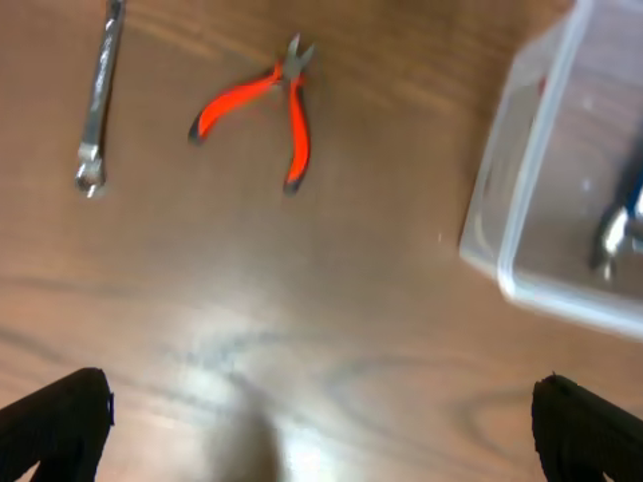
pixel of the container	x=521, y=201
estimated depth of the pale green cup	not in view
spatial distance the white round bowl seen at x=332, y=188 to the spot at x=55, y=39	white round bowl not visible
